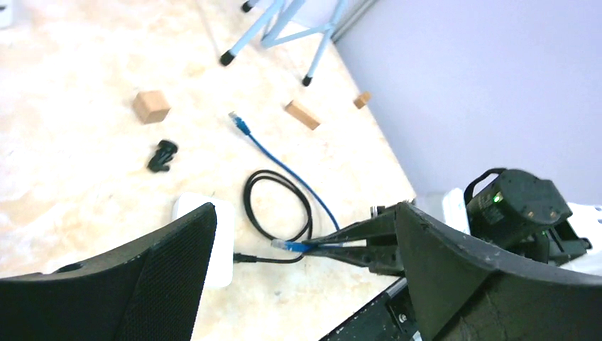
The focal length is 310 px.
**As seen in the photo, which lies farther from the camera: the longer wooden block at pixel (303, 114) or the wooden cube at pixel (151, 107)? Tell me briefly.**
Looks like the longer wooden block.

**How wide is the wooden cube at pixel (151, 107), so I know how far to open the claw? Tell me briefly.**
Just about 40 mm.

